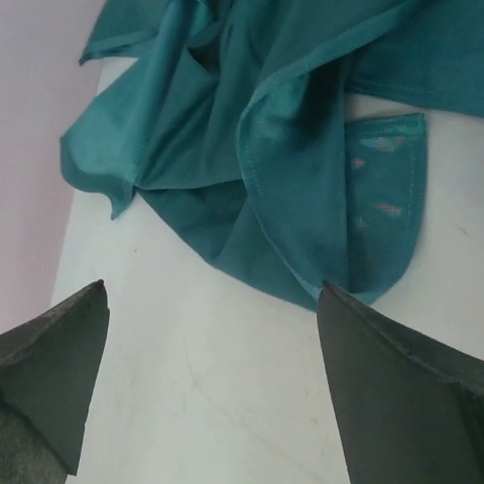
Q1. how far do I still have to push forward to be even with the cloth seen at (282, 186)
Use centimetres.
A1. 8.5 cm

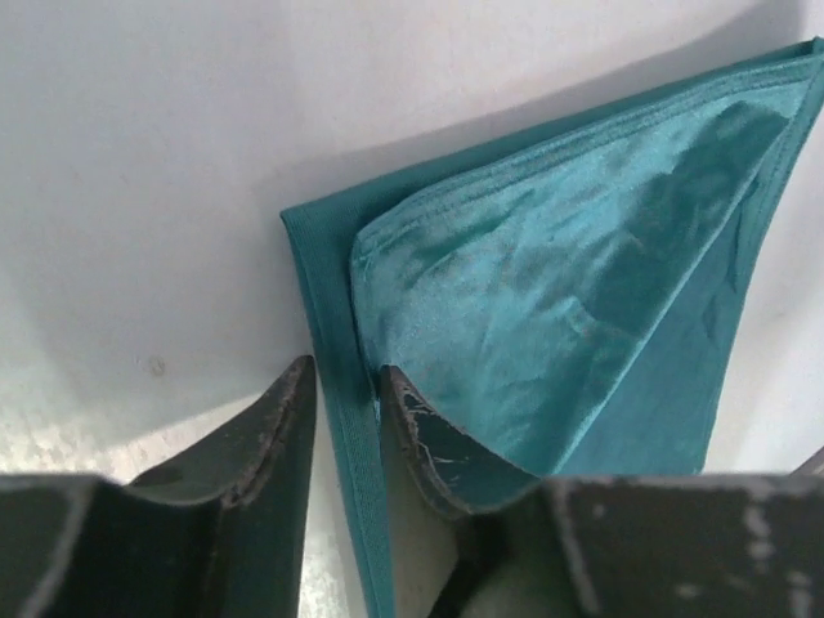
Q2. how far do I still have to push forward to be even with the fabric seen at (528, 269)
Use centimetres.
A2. 4.5 cm

